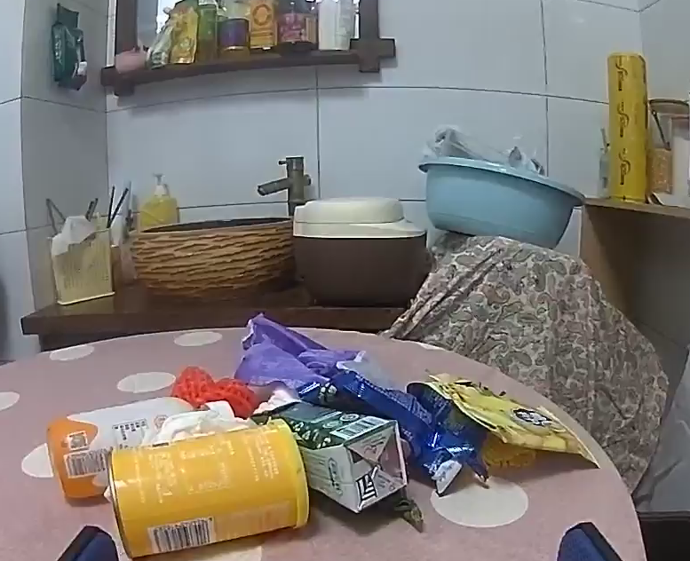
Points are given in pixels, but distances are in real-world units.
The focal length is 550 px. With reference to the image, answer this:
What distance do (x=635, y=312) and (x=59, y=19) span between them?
65.83 inches

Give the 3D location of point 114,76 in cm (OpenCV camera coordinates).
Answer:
(-61.0, -57.3, 131.7)

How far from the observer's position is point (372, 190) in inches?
54.84

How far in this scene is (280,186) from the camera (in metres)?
1.284

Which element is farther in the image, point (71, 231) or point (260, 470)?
point (71, 231)

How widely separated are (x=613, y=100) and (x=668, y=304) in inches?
20.28

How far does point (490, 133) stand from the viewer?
1350mm

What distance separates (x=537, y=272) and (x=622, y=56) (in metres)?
0.627

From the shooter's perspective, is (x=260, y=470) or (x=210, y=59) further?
(x=210, y=59)

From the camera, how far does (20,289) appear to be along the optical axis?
106.8 centimetres

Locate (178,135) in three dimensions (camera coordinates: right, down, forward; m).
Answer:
(-0.440, -0.403, 1.398)

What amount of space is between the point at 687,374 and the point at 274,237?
0.773 m

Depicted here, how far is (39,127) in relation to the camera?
107.4 cm

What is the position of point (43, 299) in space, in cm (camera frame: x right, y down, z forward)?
(-68.0, 2.0, 110.5)

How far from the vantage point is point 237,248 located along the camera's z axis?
1019 millimetres

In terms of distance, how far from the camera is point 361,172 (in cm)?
138.9

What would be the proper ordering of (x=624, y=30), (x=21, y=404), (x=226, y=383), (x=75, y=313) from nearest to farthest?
(x=226, y=383), (x=21, y=404), (x=75, y=313), (x=624, y=30)

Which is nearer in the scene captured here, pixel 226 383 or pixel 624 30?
pixel 226 383

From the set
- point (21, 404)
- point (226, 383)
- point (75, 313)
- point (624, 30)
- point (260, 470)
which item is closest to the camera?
point (260, 470)

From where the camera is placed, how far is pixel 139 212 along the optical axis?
138.2 cm

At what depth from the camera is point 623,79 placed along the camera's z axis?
110.0 cm

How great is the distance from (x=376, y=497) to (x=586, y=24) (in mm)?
1437

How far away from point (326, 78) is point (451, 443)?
118.6 cm
